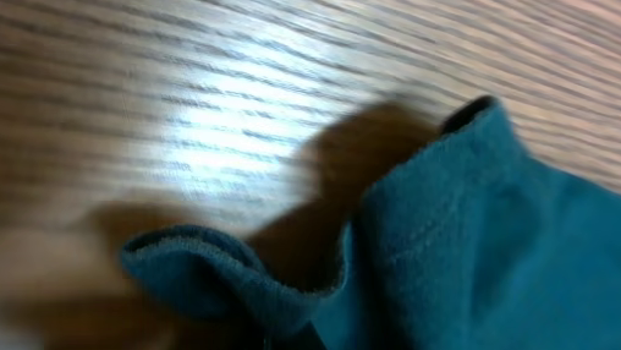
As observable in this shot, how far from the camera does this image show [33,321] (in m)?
0.083

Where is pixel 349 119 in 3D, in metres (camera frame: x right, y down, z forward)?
(0.010, -0.015, 0.108)

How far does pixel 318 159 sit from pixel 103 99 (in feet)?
0.176

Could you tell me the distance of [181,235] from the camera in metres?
0.093

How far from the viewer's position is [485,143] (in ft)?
0.386

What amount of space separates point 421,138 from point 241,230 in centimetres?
5.9

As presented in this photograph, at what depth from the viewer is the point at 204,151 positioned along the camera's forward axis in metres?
0.093

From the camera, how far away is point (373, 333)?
0.365ft

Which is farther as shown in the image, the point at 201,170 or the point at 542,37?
the point at 542,37

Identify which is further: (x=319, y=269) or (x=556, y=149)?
(x=556, y=149)

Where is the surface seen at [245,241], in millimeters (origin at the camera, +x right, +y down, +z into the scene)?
(-17, 17, 101)

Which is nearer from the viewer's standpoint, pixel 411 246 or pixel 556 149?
pixel 411 246

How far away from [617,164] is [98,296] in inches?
7.32

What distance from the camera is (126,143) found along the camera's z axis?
0.086 meters

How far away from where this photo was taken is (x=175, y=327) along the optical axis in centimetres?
9.5

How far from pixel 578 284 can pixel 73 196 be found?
17.0cm

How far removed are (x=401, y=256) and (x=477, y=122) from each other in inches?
1.71

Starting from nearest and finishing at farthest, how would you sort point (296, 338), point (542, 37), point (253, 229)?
1. point (296, 338)
2. point (253, 229)
3. point (542, 37)

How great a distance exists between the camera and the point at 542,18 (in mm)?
132

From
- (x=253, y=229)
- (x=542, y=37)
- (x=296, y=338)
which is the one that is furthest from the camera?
(x=542, y=37)

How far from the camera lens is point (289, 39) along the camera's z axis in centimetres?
9.8

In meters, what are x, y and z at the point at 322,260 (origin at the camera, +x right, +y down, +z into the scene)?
(0.003, 0.023, 0.108)

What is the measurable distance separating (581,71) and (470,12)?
0.053 meters
